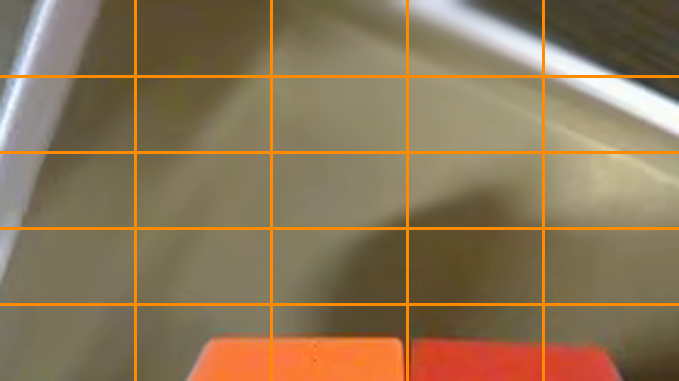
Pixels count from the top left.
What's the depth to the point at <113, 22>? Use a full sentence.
The distance between the lens and the point at <113, 22> is 0.148 m.
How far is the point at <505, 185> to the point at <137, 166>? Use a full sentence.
The point at <505, 185> and the point at <137, 166> sit about 0.095 m from each other.
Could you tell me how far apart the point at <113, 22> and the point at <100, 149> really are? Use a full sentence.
The actual distance between the point at <113, 22> and the point at <100, 149> is close to 0.029 m.
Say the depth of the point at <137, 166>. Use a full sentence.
Looking through the camera, the point at <137, 166> is about 0.188 m away.
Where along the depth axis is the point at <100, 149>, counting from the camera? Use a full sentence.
Measured from the camera, the point at <100, 149> is 0.166 m away.
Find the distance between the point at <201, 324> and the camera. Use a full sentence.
The point at <201, 324> appears at a camera distance of 0.234 m.
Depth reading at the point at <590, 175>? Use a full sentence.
The estimated depth of the point at <590, 175> from the camera is 0.208 m.
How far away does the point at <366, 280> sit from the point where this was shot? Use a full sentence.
Relative to the camera, the point at <366, 280> sits at a depth of 0.223 m.
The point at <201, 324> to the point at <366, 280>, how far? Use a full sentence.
The distance separating the point at <201, 324> and the point at <366, 280> is roughly 0.052 m.
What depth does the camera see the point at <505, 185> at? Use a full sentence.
Relative to the camera, the point at <505, 185> sits at a depth of 0.213 m.
